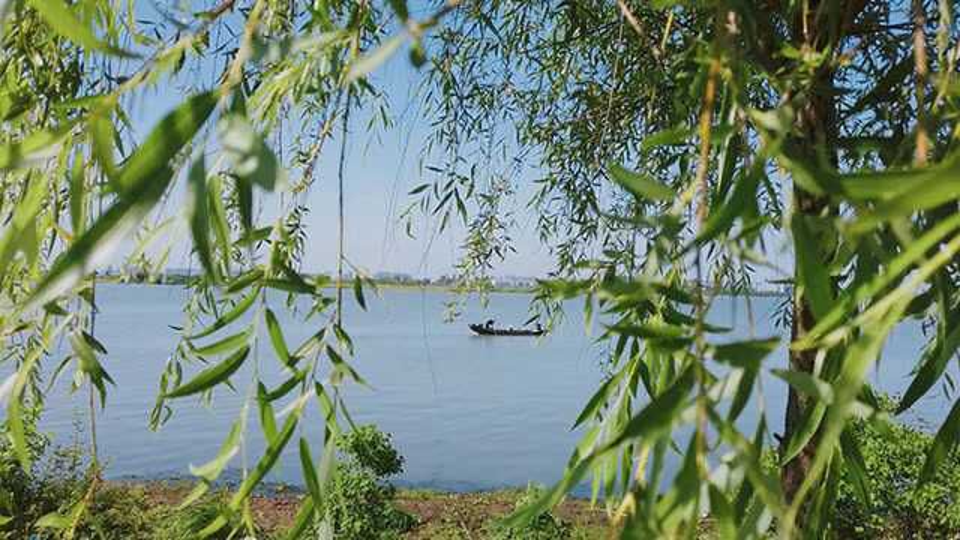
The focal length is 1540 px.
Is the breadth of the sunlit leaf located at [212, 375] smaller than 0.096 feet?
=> Yes.
